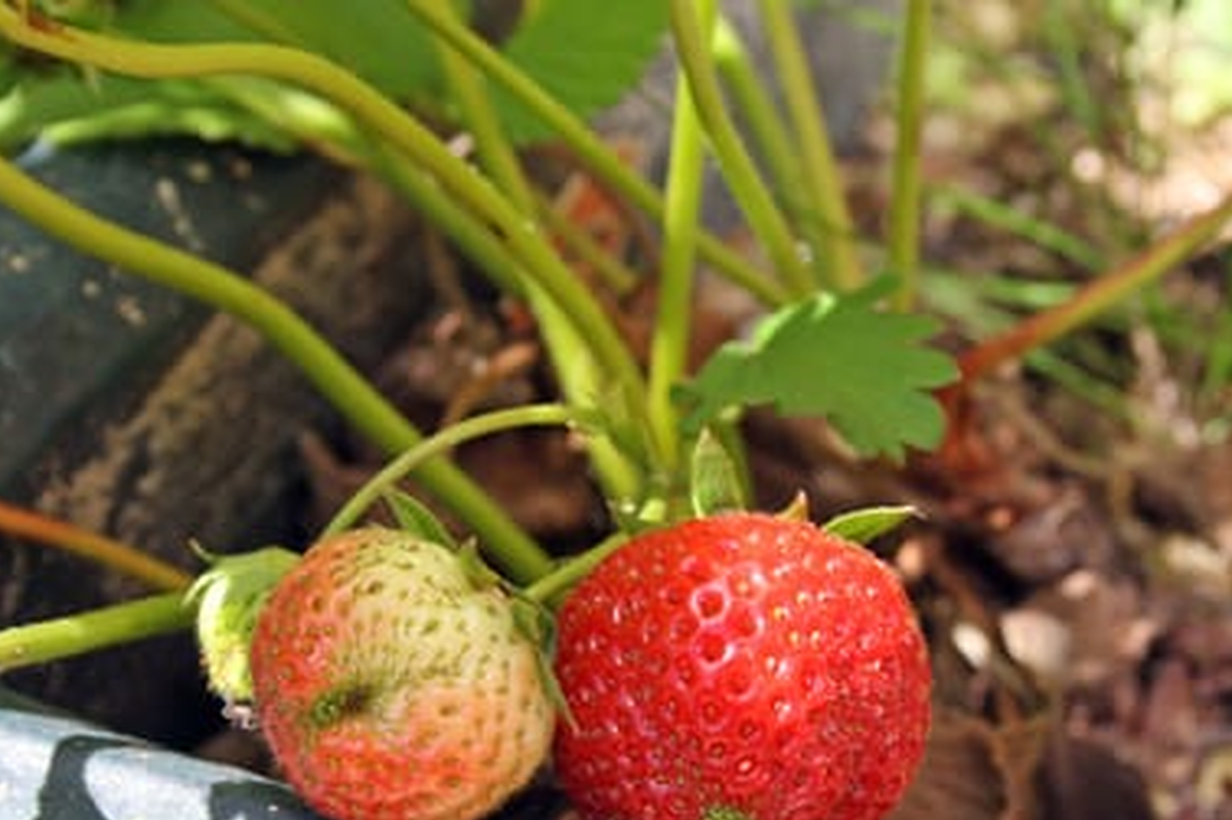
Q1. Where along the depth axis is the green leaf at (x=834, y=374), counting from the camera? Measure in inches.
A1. Approx. 10.7 inches

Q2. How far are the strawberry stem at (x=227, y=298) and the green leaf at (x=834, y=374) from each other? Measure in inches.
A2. Approx. 2.3 inches

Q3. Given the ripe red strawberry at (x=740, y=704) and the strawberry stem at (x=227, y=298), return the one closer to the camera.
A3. The ripe red strawberry

